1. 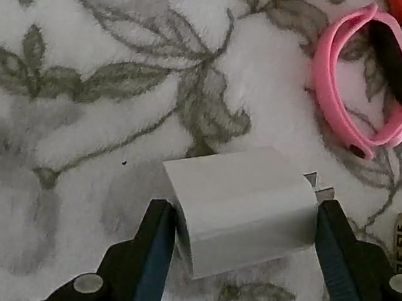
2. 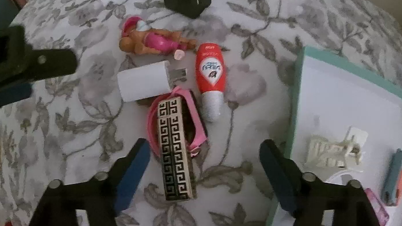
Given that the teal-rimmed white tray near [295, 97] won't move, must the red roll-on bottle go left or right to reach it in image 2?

right

